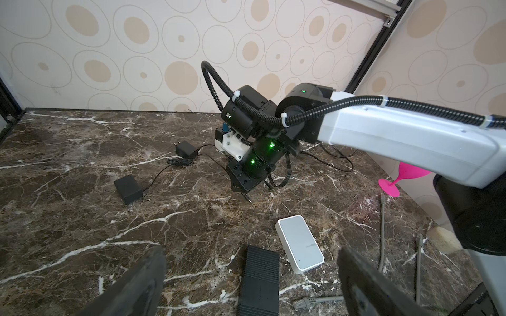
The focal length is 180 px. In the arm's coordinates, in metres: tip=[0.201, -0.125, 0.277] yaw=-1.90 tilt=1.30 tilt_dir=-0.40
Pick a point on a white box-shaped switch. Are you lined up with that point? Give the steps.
White box-shaped switch: pixel (300, 243)
Going straight down, the gripper lands: below the picture
Error right in the picture ≈ 0.178 m
Error up in the picture ≈ 0.128 m
Picture right, in the arm's axes = (cos(yaw), sin(yaw)) = (cos(-1.90), sin(-1.90)) = (-0.323, -0.946)
Picture up, in the arm's axes = (-sin(yaw), cos(yaw)) = (0.946, -0.323)
Move = error right × picture right + error up × picture up = 0.178 × (-0.323, -0.946) + 0.128 × (0.946, -0.323) = (0.064, -0.210) m
Target = tip + move = (0.201, -0.125) + (0.064, -0.210) = (0.265, -0.335) m
Distance to move = √(0.064² + (-0.210)²) = 0.220 m
Lined up (within 0.02 m)? 0.220 ≥ 0.02, so no
